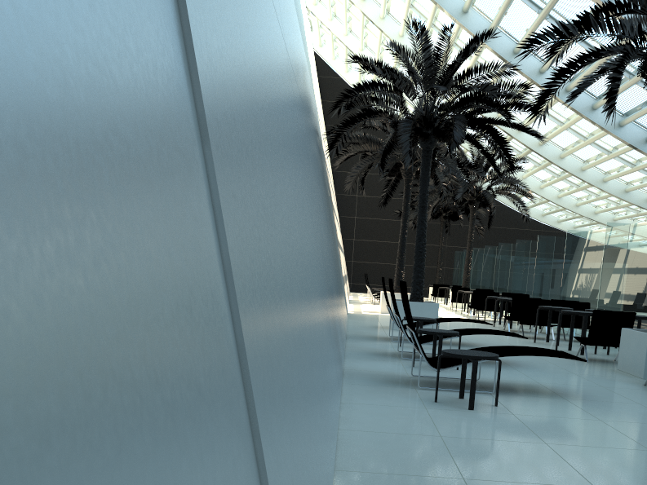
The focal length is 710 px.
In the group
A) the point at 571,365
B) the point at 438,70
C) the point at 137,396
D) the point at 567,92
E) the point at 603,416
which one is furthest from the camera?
the point at 567,92

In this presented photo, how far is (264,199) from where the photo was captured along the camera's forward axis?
2804 millimetres

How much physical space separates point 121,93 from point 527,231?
135 ft

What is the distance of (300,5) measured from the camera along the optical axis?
64.7 feet

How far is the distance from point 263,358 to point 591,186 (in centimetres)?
2953

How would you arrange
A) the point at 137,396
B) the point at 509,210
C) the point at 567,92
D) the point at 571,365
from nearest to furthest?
the point at 137,396
the point at 571,365
the point at 567,92
the point at 509,210

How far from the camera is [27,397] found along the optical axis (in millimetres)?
647

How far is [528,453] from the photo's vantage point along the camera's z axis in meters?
4.93

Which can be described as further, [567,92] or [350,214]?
[350,214]

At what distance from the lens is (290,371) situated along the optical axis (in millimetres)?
2674

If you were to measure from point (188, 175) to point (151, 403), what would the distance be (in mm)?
668

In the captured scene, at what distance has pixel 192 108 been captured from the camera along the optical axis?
1.74m

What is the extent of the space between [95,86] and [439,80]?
50.3 ft

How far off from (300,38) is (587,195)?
22941 mm

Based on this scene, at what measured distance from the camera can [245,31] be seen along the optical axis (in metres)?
3.18

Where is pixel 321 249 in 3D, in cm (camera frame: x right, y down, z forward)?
(-2, 9, 783)

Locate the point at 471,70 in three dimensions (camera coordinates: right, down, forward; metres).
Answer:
(3.23, -3.68, 16.10)

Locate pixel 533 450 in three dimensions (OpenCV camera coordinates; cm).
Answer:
(156, 152, 504)

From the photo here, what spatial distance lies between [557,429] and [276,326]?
4228mm

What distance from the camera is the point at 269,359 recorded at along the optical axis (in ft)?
7.08

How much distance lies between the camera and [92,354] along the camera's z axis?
823 mm

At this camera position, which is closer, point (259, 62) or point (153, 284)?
point (153, 284)

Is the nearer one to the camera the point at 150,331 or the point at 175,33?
the point at 150,331
